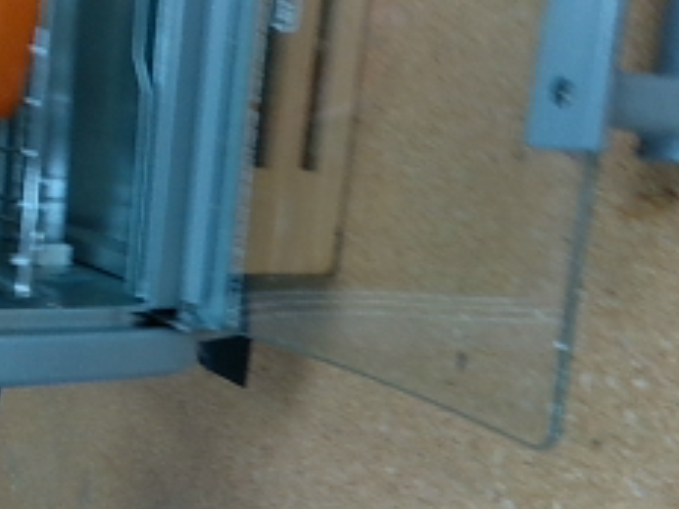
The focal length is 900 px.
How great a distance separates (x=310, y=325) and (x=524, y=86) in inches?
5.96

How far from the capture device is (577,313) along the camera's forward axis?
0.933 feet

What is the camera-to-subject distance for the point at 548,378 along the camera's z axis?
29.5cm

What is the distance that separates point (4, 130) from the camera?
1.696ft

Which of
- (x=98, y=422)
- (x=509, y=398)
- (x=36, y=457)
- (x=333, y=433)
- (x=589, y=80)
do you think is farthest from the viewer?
(x=36, y=457)

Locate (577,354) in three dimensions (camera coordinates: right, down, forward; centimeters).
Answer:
(7.5, 3.1, 28.7)

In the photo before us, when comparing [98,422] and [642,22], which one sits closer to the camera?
[642,22]

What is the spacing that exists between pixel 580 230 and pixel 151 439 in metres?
0.335

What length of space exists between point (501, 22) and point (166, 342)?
170 millimetres

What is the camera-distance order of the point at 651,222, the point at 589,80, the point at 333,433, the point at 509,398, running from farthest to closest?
the point at 333,433, the point at 509,398, the point at 651,222, the point at 589,80

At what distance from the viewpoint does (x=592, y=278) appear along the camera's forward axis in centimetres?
28.2

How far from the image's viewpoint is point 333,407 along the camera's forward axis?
39.0cm

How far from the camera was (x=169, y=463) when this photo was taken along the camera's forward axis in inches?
20.37

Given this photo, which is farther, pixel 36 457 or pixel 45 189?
pixel 36 457

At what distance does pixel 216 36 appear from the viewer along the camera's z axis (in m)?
0.336

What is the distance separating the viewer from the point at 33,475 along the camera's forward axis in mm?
707

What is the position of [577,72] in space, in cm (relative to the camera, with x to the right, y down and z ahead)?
(5.6, -4.3, 21.4)

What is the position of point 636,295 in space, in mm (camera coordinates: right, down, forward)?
(87, 12, 270)

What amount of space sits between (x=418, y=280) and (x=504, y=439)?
0.224 feet

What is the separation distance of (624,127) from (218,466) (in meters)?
0.316

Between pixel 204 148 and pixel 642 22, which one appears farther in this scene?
pixel 204 148

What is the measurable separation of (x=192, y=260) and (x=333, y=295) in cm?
7.2

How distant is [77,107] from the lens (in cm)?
42.3
